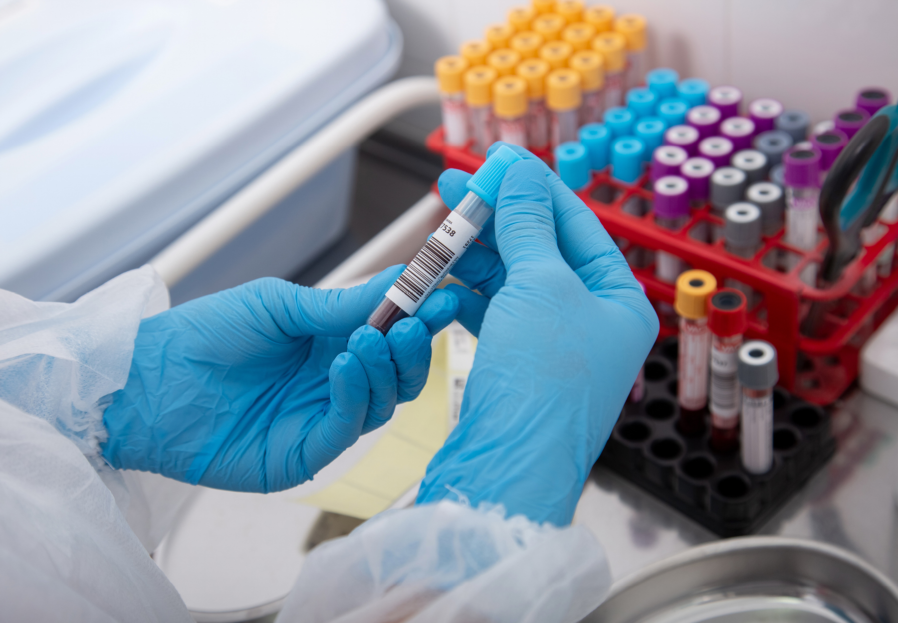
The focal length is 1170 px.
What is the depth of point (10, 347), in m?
0.423
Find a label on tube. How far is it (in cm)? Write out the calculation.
Location: (432, 263)
Edges: (398, 304), (467, 221)
Apparent span = √((467 - 398)² + (304 - 221)²) = 108 px
True span ≈ 3.9 cm
Distance from the camera = focal length × true span / apparent span = 1170 × 3.9 / 108 = 42.2 cm
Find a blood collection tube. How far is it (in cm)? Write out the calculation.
Location: (445, 244)
Edges: (379, 330), (514, 153)
Apparent span = √((514 - 379)² + (330 - 153)²) = 223 px
True span ≈ 8.0 cm
Distance from the camera = focal length × true span / apparent span = 1170 × 8.0 / 223 = 42.0 cm
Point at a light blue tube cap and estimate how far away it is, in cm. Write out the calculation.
Location: (492, 175)
Edges: (479, 196), (509, 148)
Apparent span = √((509 - 479)² + (196 - 148)²) = 57 px
True span ≈ 2.0 cm
Distance from the camera = focal length × true span / apparent span = 1170 × 2.0 / 57 = 41.1 cm
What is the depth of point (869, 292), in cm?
54.9
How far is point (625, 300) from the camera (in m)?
0.409
